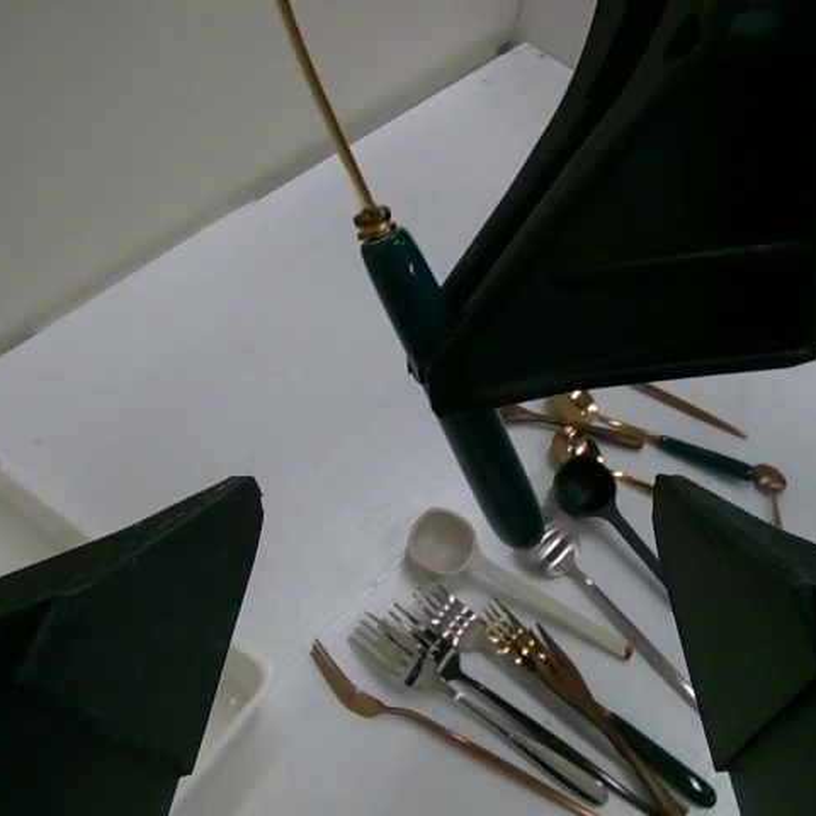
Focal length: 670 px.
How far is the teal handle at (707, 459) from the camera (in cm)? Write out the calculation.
True size: about 8.3 cm
Edges: (658, 443), (753, 474)
Size in the image = sqrt((753 - 658)^2 + (474 - 443)^2) = 100 px
Depth = focal length * true size / size in the image = 670 * 8.3 / 100 = 55.6 cm
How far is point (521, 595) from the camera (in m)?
0.471
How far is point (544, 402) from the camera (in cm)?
55.9
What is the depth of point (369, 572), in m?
0.462
